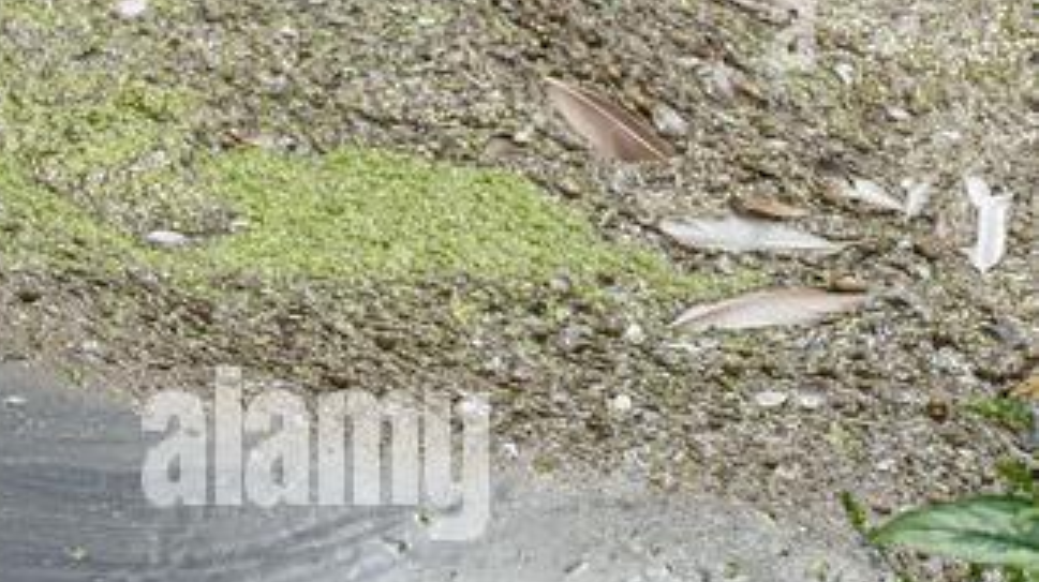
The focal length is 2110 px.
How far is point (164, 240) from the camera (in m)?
2.574
